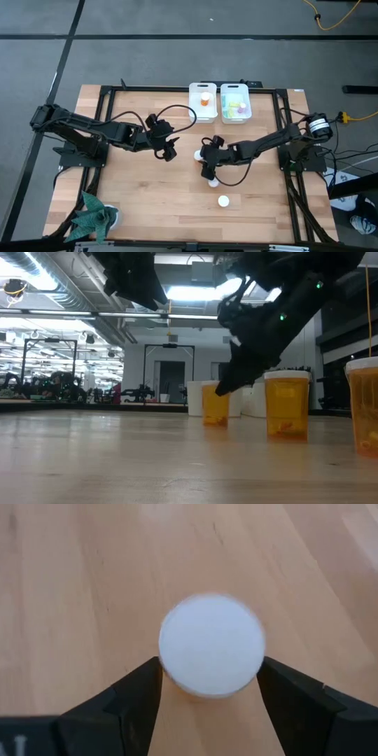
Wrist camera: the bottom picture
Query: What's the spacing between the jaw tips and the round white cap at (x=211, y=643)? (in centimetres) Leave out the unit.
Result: 1.6
